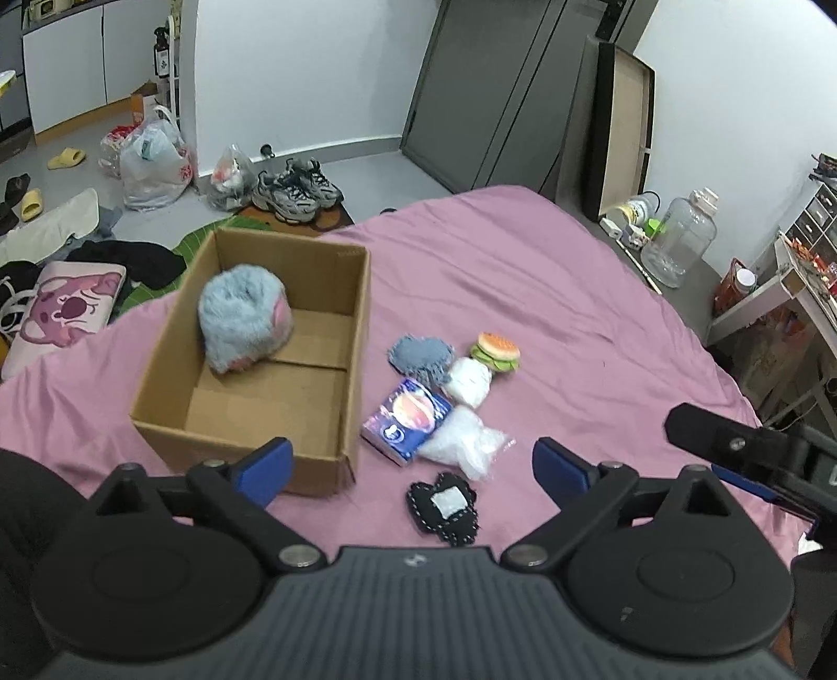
Prompt: From the camera, which is not to the left of the other, the tissue pack or the fluffy blue plush?
Response: the tissue pack

Prompt: Does a tool sliding straight from the tissue pack to the fluffy blue plush move toward the image's right edge?
Response: no

